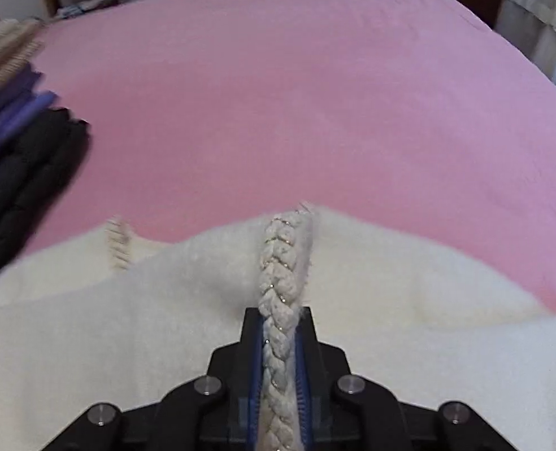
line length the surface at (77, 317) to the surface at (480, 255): 345 mm
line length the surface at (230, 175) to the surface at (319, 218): 124 mm
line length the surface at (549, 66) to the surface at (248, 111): 1167 mm
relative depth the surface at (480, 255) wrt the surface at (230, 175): -100 mm
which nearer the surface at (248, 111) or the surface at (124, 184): the surface at (124, 184)
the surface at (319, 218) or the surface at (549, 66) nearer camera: the surface at (319, 218)
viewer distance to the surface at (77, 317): 226 mm
